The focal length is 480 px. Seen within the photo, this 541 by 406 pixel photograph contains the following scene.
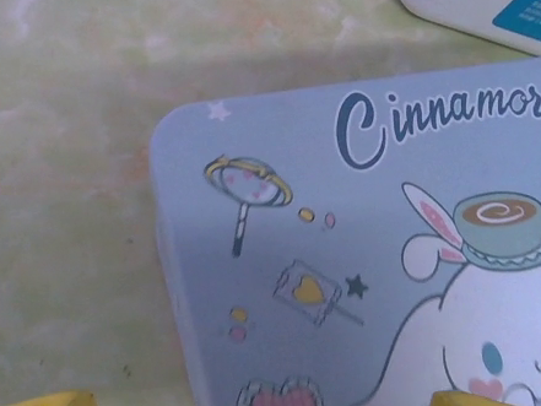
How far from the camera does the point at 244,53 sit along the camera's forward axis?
22.7 cm

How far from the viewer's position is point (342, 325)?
0.114m

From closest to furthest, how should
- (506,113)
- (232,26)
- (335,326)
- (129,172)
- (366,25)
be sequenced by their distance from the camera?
(335,326) → (506,113) → (129,172) → (232,26) → (366,25)

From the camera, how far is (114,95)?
204mm

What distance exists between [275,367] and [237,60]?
0.516 ft

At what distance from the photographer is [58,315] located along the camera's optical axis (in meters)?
0.168

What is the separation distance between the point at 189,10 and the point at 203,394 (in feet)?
0.598

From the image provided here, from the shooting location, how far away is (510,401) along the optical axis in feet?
0.392

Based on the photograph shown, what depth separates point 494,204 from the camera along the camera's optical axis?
0.450 ft

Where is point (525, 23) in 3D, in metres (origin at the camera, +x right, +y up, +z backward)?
(0.126, 0.088, -0.246)

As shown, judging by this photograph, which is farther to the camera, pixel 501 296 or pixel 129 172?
pixel 129 172

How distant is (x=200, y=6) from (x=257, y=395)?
0.187 metres

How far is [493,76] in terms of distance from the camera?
0.152m

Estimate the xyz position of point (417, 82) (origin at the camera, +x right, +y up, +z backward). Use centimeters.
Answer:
(4.3, 3.5, -14.5)

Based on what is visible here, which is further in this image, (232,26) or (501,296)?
(232,26)

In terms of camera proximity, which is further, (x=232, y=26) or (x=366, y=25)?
(x=366, y=25)

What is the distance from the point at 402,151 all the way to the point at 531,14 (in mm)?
157

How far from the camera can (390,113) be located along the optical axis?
13.9 cm

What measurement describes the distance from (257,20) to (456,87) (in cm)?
12.0

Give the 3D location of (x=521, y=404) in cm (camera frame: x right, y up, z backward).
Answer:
(6.4, -5.1, -12.0)

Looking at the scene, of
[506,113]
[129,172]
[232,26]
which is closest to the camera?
[506,113]

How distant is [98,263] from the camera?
0.585ft

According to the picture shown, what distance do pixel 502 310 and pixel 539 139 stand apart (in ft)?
0.184
